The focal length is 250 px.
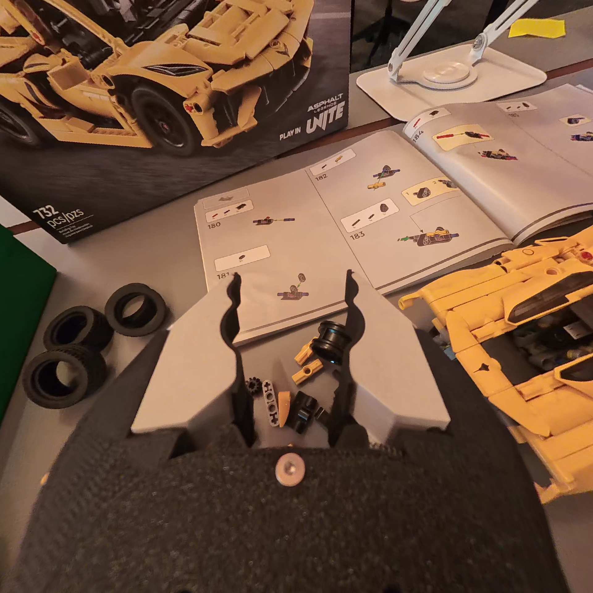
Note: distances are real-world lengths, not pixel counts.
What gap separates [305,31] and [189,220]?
0.727 feet

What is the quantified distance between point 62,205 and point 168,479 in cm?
32.7

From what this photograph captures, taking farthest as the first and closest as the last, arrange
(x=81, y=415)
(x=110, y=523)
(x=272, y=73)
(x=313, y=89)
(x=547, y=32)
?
(x=547, y=32), (x=313, y=89), (x=272, y=73), (x=81, y=415), (x=110, y=523)

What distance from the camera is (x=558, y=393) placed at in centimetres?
12.0

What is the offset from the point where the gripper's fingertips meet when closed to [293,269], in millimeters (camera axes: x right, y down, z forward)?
(-2, -11, 78)

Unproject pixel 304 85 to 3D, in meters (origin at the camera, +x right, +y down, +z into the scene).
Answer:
(0.009, -0.236, 0.278)

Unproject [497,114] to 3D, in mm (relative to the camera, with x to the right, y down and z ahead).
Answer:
(237, -215, 293)

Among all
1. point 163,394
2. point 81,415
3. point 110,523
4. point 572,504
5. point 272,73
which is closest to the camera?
point 110,523

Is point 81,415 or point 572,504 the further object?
point 81,415

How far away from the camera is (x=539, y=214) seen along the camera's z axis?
0.202 meters

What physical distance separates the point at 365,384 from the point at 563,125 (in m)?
0.427

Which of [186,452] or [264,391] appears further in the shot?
[264,391]

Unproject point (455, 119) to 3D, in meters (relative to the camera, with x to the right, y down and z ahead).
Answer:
(0.177, -0.198, 0.277)

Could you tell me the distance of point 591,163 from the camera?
0.253 m

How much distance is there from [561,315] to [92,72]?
379mm

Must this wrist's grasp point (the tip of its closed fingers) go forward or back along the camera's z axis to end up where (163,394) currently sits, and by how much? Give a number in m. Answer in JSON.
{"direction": "back", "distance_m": 0.085}

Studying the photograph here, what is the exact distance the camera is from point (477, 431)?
6.0 centimetres

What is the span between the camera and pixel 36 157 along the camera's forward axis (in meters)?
0.222

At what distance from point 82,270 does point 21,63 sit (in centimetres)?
16.9

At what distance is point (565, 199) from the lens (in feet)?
0.683

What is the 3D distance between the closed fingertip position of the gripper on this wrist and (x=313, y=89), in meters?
0.259

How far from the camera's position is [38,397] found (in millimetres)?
174

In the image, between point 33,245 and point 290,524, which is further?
point 33,245

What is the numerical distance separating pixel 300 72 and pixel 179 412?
1.116 ft

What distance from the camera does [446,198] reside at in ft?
0.764

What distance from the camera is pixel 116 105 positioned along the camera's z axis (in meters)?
0.222

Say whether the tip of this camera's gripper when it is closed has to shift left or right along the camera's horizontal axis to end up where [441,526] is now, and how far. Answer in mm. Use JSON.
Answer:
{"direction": "right", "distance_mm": 25}
